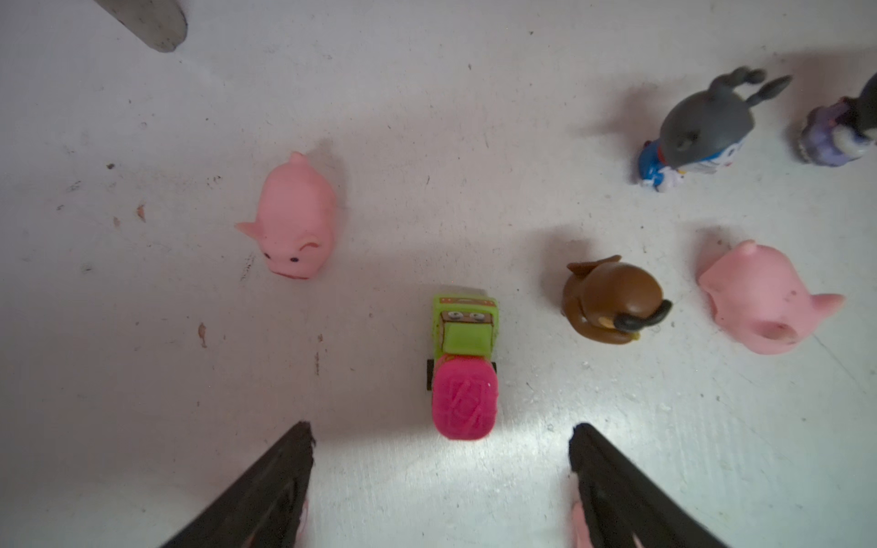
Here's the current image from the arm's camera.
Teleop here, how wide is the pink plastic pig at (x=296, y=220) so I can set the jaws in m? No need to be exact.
0.04 meters

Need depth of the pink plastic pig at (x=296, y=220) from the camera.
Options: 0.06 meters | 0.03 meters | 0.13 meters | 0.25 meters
0.13 meters

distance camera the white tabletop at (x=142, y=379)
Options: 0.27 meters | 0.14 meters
0.14 meters

